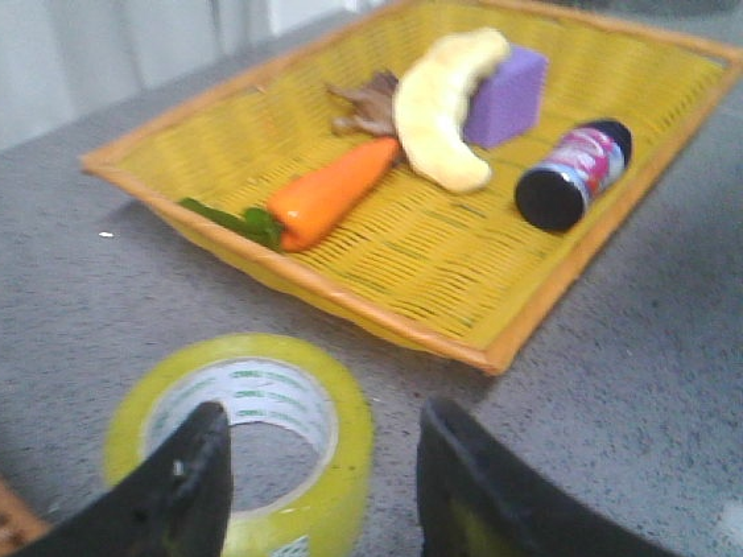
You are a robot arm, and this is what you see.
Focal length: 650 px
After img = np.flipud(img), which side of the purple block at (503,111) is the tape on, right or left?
left
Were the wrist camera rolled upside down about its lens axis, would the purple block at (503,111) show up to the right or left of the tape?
left
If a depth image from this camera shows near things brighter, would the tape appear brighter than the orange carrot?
yes
